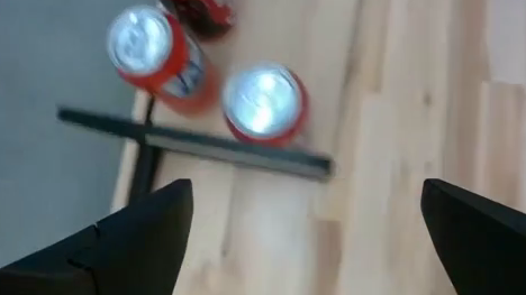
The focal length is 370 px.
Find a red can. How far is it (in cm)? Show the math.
Location: (263, 103)
Edges: (221, 104), (308, 104)
Apparent span = 308 - 221 = 87 px
Physical span ≈ 6.4 cm
Depth = focal length * physical span / apparent span = 370 * 6.4 / 87 = 27.2 cm
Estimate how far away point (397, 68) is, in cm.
42.4
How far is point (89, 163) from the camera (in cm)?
130.5
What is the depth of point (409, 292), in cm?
37.3
